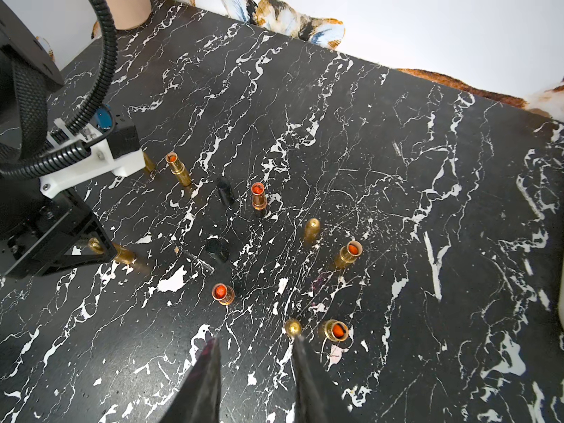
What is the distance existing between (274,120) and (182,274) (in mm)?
270

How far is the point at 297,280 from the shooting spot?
305 mm

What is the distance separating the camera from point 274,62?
45.7 centimetres

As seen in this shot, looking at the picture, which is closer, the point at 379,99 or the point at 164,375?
the point at 164,375

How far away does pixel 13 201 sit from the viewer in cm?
14.5

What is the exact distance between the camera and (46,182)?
0.162 metres

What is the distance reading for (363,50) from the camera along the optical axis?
0.478 metres

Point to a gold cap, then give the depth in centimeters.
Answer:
[293, 327], 25.1 centimeters

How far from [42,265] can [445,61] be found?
23.71 inches

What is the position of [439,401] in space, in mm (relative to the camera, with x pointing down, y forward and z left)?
(184, 264, -162)

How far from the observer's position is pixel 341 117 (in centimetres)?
40.9

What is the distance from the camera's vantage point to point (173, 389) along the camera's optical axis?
253 mm

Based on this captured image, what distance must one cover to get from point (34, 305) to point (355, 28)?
65.6 cm

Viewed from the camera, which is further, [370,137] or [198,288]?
[370,137]

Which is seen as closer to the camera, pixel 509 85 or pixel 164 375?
pixel 164 375

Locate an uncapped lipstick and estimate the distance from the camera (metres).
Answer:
(335, 330), 0.235 metres

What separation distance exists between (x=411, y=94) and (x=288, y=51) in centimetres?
23.6

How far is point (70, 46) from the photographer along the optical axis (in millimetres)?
498

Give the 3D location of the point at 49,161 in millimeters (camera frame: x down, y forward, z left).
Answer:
(-29, 132, 143)
